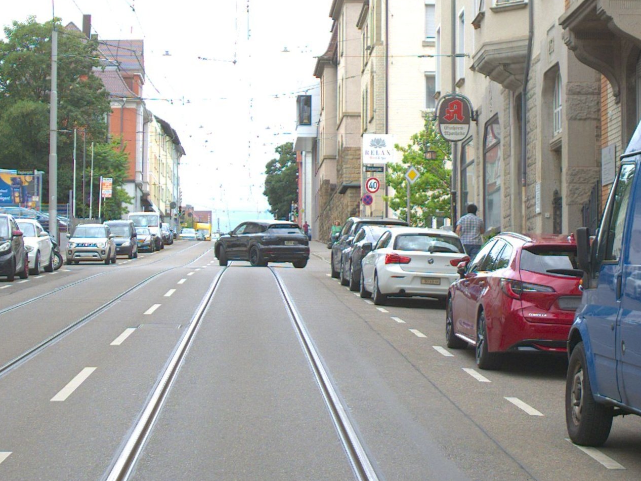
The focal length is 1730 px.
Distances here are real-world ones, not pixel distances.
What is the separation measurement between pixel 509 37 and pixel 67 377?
22106mm

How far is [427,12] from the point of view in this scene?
79.4m

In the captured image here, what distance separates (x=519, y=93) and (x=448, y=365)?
22.0 metres

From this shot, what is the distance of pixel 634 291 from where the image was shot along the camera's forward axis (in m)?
10.8

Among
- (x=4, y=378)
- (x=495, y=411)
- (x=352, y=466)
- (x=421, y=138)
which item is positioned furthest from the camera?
(x=421, y=138)

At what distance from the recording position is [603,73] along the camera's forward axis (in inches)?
1253

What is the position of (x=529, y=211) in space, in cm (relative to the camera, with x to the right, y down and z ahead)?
(460, -63, 3819)

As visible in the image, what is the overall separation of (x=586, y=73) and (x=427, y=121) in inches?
1866

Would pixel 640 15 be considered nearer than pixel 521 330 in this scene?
No

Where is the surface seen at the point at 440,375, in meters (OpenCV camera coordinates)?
(1.18, 1.33, 17.16)

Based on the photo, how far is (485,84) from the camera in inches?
1786

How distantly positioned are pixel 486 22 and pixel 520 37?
895 centimetres

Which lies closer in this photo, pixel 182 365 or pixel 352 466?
pixel 352 466

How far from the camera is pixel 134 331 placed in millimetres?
22382

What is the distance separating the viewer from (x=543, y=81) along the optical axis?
36.2m

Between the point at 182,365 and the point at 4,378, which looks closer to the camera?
the point at 4,378

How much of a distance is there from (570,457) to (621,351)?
88 centimetres

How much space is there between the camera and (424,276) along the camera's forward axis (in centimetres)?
3046

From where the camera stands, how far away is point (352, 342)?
21006mm

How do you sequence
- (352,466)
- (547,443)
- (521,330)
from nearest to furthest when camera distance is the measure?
(352,466)
(547,443)
(521,330)

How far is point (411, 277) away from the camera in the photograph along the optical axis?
3048cm

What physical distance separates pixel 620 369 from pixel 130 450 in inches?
126

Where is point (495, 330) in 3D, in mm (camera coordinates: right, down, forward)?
(1861, 955, 18529)
